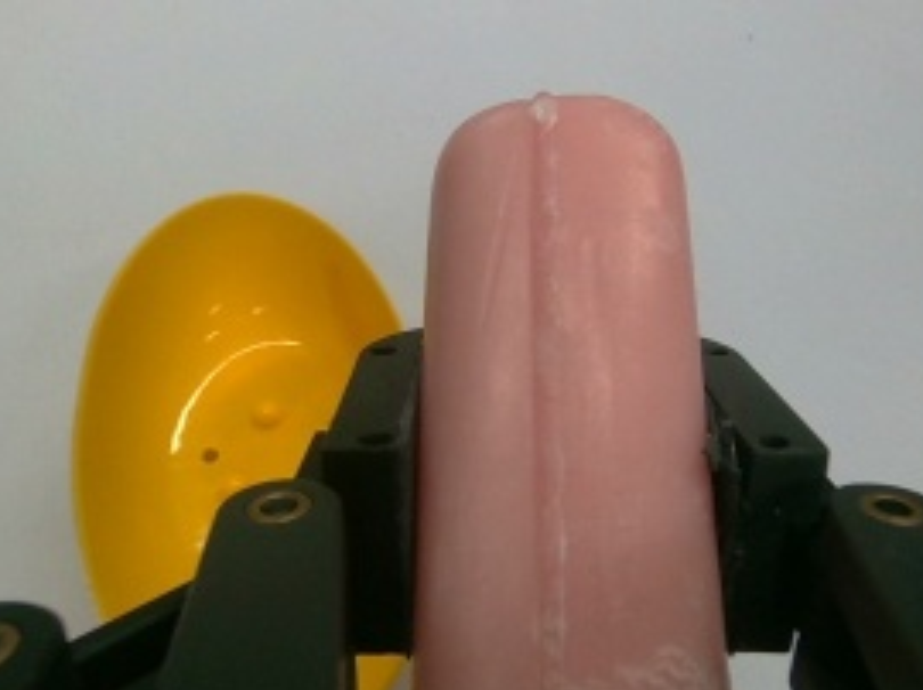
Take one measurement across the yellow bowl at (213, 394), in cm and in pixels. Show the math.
Physical span ≈ 9.2 cm
Edges: (80, 547), (317, 216)
Span in pixels = √((317 − 80)² + (547 − 216)²) = 407 px
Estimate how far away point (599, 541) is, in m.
0.077
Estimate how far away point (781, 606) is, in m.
0.083
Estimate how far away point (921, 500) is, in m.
0.076
